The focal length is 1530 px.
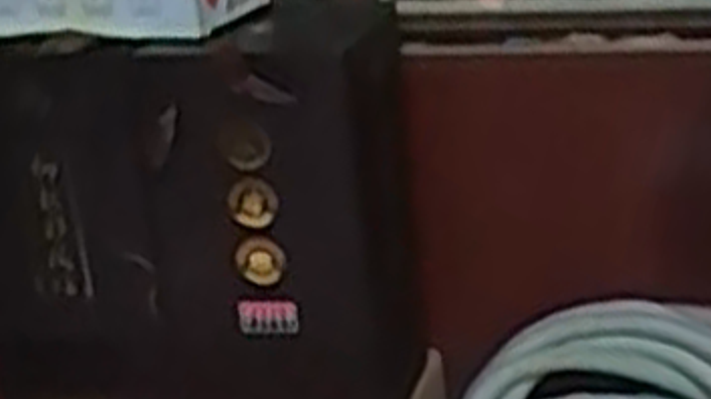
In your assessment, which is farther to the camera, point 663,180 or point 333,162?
point 663,180

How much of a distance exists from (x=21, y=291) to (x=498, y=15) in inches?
18.64

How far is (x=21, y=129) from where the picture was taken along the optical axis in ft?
4.159

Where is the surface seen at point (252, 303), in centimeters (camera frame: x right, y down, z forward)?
(-8.4, 8.6, 127.5)

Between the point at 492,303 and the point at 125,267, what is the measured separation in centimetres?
33.9

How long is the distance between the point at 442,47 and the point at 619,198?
8.18 inches

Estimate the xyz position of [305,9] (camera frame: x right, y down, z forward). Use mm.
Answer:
(-42, -161, 1308)

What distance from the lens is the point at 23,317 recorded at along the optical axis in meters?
1.350

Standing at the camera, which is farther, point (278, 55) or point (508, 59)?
point (508, 59)

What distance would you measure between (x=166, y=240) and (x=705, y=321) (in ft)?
1.598

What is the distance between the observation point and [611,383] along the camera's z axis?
4.406ft

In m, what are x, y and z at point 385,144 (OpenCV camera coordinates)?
(0.024, -0.044, 1.222)

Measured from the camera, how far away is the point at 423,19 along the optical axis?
1347 millimetres

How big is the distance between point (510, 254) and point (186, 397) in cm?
31.6

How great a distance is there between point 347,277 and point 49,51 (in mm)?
292

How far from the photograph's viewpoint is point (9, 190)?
130.2 cm

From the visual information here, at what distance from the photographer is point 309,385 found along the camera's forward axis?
128.7 cm

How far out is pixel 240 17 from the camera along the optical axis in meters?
1.266

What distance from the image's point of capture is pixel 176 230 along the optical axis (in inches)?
49.62

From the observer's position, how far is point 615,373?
1359 mm
